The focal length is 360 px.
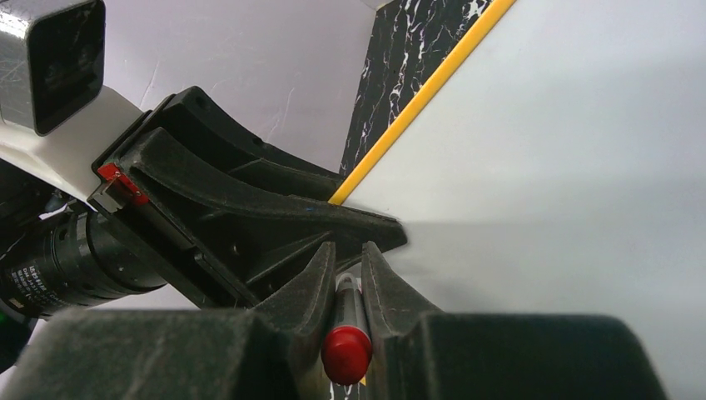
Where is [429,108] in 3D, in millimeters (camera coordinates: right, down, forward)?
(31, -39, 147)

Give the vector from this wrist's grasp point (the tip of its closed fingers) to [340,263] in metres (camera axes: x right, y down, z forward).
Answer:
(-0.005, 0.011, 0.034)

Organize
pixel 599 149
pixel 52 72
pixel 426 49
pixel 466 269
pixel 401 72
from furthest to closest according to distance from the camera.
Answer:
pixel 401 72
pixel 426 49
pixel 466 269
pixel 599 149
pixel 52 72

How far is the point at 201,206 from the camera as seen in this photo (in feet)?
0.496

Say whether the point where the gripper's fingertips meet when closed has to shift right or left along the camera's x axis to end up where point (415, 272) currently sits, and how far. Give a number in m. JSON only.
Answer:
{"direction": "right", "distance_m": 0.034}

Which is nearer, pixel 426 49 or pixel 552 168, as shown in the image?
pixel 552 168

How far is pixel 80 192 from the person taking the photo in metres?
0.132

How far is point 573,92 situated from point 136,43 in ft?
1.882

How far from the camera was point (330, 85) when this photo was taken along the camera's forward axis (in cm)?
68.8

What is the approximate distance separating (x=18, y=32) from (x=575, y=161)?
19.3cm

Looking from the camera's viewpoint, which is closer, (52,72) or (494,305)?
(52,72)

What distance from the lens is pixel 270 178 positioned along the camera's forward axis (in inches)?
6.95

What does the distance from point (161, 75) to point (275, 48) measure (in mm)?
193

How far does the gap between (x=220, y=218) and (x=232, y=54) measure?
0.515 meters

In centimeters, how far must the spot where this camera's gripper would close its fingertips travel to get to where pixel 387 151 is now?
4.7

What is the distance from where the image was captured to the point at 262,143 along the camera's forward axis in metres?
0.185

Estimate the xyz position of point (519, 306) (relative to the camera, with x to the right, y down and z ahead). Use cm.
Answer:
(8.5, 5.3, 18.4)

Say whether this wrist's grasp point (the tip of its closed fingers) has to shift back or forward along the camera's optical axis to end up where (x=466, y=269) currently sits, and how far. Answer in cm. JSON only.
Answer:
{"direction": "forward", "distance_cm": 3.1}

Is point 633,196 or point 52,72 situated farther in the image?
point 633,196

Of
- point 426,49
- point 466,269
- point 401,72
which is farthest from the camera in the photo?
point 401,72

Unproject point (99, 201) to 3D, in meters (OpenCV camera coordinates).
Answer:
(-0.095, -0.001, 0.133)

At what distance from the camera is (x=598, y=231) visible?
0.157m

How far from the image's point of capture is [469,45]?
0.131 m

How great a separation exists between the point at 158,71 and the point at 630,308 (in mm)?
603

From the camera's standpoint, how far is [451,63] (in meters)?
0.136

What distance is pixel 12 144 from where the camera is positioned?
0.392 ft

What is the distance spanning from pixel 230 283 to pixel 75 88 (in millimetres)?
99
